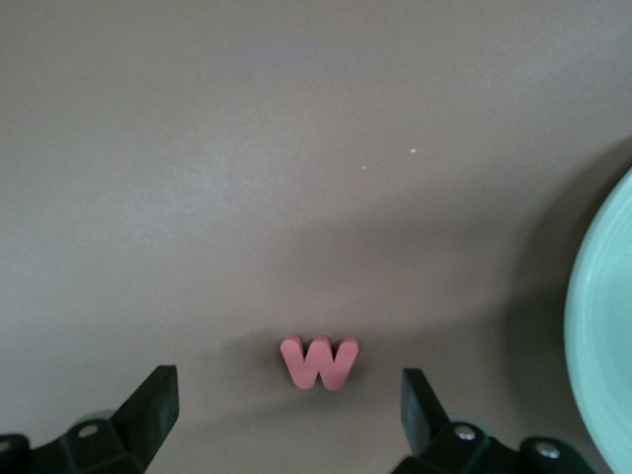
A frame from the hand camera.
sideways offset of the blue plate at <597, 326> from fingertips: Right by 13.0 centimeters.
